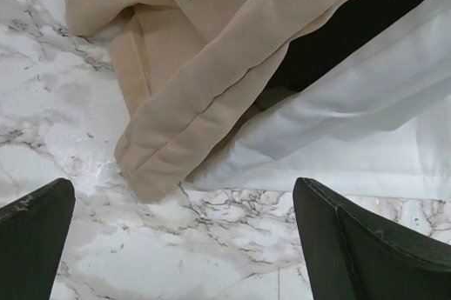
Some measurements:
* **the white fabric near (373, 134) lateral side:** Right.
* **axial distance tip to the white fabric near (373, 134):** 14.2 centimetres.
